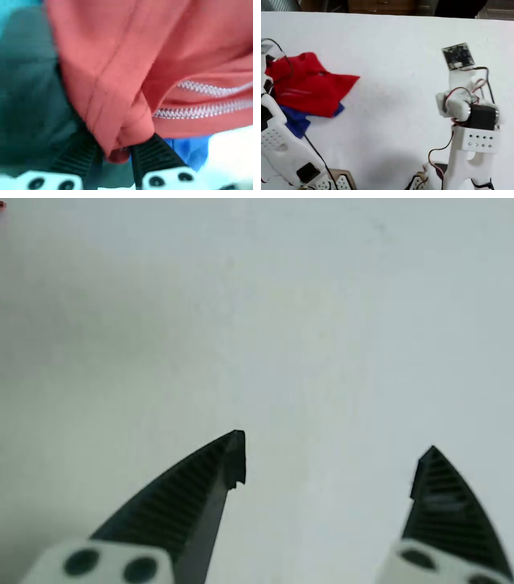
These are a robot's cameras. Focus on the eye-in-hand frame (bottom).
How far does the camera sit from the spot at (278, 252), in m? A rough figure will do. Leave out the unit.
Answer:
0.29
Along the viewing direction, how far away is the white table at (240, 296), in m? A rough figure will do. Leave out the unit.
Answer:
0.29
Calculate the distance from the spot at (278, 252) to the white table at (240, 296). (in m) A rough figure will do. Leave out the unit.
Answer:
0.05
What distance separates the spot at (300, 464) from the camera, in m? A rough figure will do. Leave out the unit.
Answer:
0.28
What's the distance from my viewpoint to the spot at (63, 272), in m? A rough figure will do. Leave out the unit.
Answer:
0.27
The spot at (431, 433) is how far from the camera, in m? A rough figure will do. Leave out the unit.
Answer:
0.30
